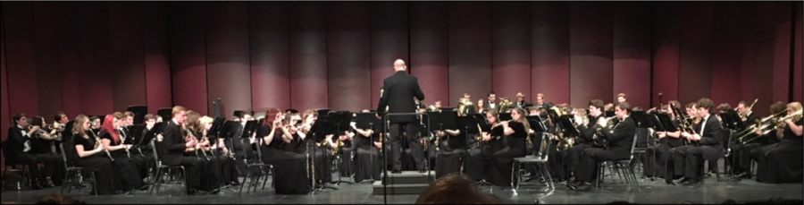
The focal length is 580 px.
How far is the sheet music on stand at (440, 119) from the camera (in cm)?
687.1
